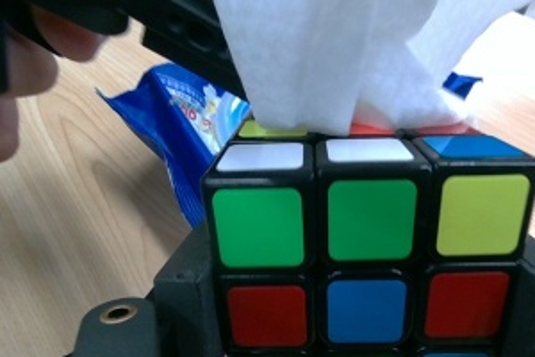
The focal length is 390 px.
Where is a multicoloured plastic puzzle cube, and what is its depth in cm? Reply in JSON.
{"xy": [370, 224], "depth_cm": 7.1}
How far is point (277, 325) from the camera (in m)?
0.08
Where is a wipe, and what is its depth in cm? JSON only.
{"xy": [343, 61], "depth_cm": 7.8}
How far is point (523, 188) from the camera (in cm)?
6.9
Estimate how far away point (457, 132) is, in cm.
8.3
